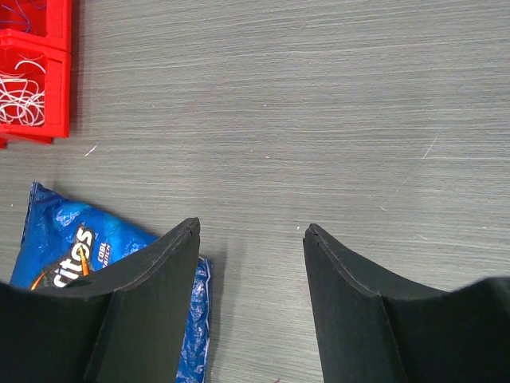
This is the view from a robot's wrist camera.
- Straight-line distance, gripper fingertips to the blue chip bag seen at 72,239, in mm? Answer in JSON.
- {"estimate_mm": 352}
